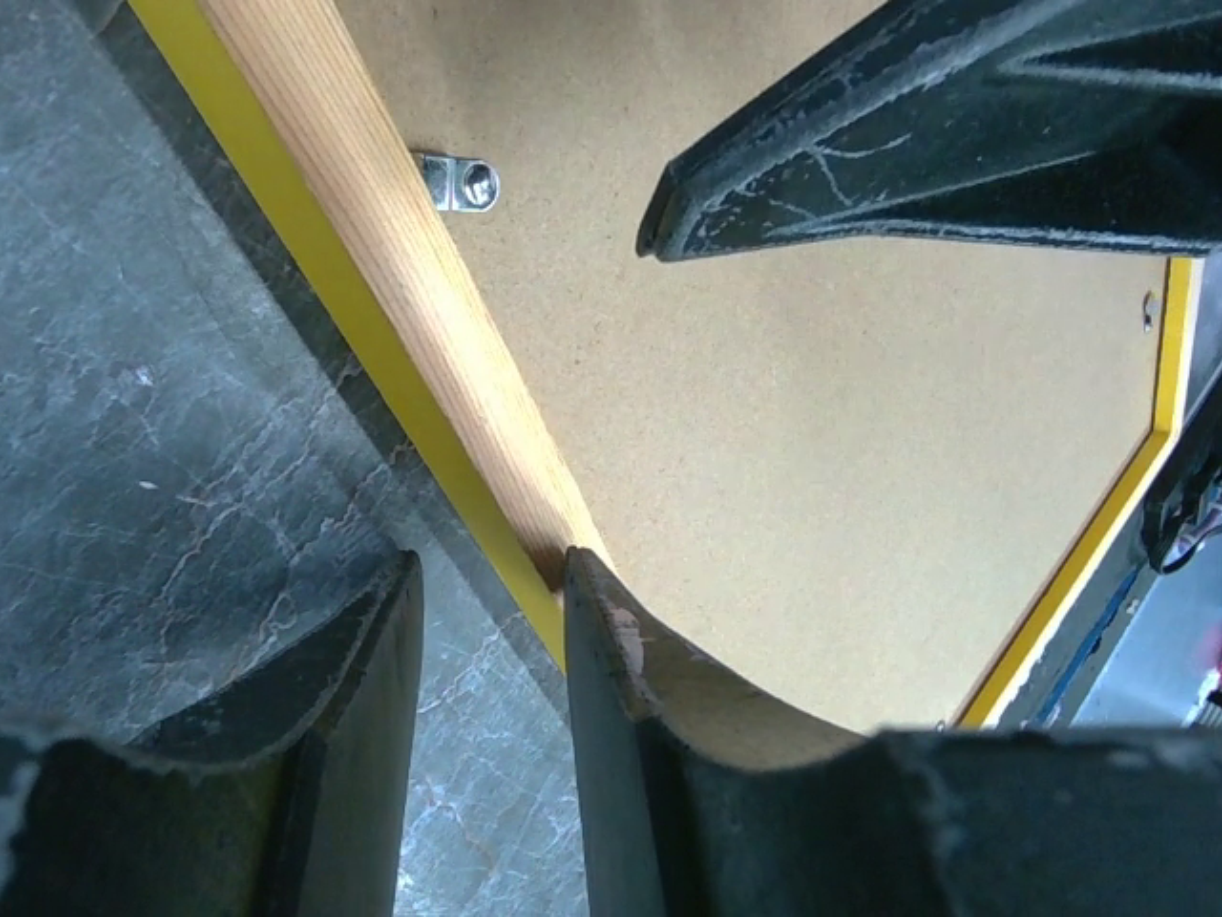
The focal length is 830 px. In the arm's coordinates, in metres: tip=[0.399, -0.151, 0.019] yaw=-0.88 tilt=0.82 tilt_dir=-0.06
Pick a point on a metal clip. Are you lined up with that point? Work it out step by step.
Metal clip: at (464, 186)
Spot straight below the gripper: (477, 558)
Gap right in the image ≈ -0.001 m
Gap up in the image ≈ 0.065 m
Image right, in the arm's axes = (cos(yaw), sin(yaw)) = (cos(-0.88), sin(-0.88)) = (0.637, -0.771)
Image up, in the arm's axes = (-sin(yaw), cos(yaw)) = (0.771, 0.637)
Move = gap right · image right + gap up · image up = -0.001 · (0.637, -0.771) + 0.065 · (0.771, 0.637) = (0.049, 0.042) m
Target = tip + move = (0.399, -0.151) + (0.049, 0.042) = (0.448, -0.109) m
Distance to move = √(0.049² + 0.042²) = 0.065 m
Lined up (within 0.02 m)? 0.065 ≥ 0.02, so no
